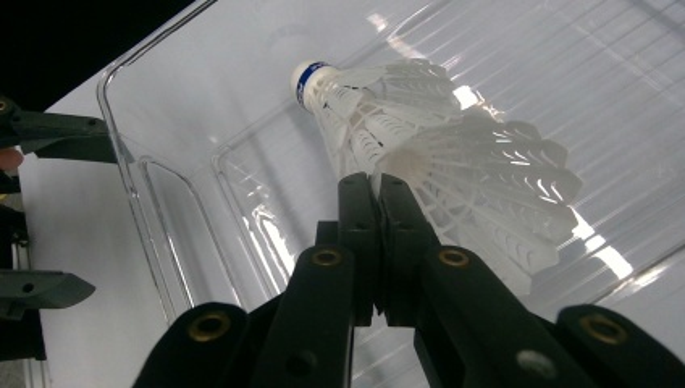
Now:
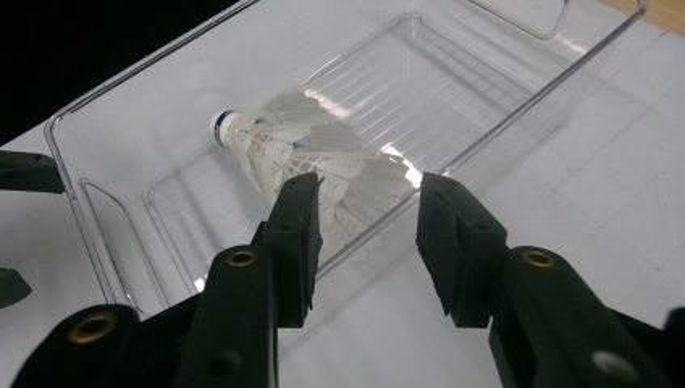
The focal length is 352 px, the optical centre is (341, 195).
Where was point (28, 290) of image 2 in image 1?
[91, 289]
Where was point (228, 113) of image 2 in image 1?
[316, 68]
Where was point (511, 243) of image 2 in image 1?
out of view
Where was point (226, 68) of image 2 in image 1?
[309, 1]
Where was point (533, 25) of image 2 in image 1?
out of view
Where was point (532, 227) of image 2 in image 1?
out of view
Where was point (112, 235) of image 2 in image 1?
[181, 207]
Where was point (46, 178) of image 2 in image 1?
[104, 147]
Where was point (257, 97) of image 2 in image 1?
[349, 41]
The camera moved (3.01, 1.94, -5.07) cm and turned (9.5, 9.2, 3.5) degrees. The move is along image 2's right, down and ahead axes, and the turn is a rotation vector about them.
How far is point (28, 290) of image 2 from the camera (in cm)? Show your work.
Same point in image 1: (91, 289)
Lens distortion: small
Without the rotation = (91, 289) rotated by (-9.5, -9.2, -3.5) degrees = (-20, 396)
Parallax in y = 396 − 290 = 106 px
Pixels from centre = 396 − 195 = 201 px
Depth = (focal length × move down − pixels from centre × move ahead) ÷ parallax = (352 × 1.94 − 201 × (-5.07)) ÷ 106 = (682.88 − (-1019.07)) ÷ 106 = 1701.95 ÷ 106 = 16.1 cm
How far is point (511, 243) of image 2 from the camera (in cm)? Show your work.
Same point in image 1: out of view, so can't triangulate
Depth by eye ≈ 19.1 cm
